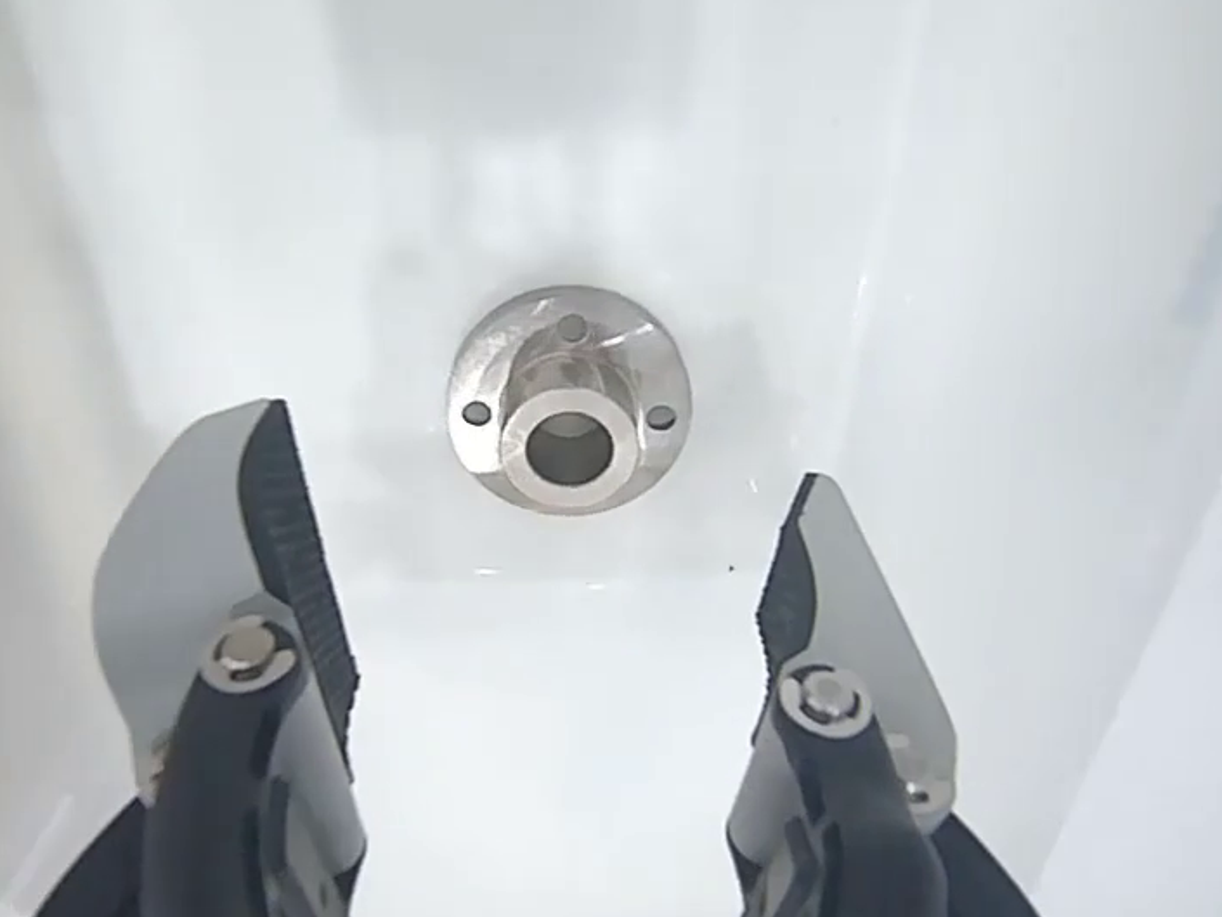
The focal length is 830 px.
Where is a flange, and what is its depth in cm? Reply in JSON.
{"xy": [569, 403], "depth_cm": 17.3}
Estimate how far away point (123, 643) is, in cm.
9.5
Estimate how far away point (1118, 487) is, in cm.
17.5
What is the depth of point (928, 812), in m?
0.080
